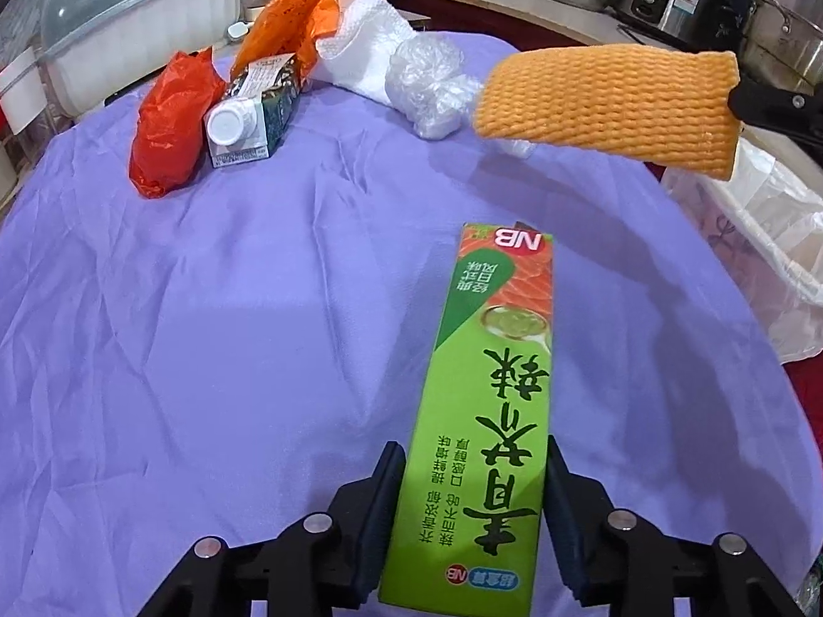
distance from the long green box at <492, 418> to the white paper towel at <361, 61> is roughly 32.2 centimetres
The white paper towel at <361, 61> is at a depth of 25.7 centimetres.
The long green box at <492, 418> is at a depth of 11.0 centimetres.
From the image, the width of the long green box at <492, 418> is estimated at 3.9 centimetres.
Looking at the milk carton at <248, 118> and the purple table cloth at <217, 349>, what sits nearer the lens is the purple table cloth.
